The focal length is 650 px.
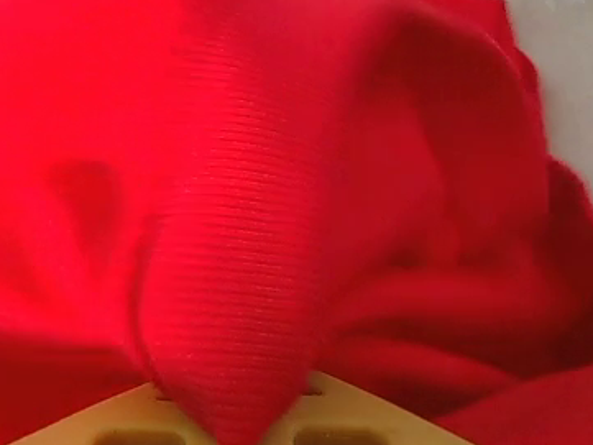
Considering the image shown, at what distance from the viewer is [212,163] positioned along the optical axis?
75mm

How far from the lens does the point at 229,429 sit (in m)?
0.071

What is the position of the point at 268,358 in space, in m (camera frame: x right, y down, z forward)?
(-0.003, 0.014, 0.071)

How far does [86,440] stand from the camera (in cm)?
7.0

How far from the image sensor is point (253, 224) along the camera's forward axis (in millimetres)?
73

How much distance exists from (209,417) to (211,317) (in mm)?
11

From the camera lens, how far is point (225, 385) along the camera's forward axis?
0.069 meters

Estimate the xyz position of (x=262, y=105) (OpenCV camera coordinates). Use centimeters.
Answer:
(-0.4, -1.4, 7.8)

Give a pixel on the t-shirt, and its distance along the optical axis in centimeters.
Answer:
[225, 260], 7.1 centimeters

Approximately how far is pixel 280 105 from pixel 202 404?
0.117 ft

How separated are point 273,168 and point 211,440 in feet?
0.101

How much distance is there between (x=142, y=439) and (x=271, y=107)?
0.041m

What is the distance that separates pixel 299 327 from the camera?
0.073 meters

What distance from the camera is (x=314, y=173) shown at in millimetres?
78

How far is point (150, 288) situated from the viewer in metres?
0.073
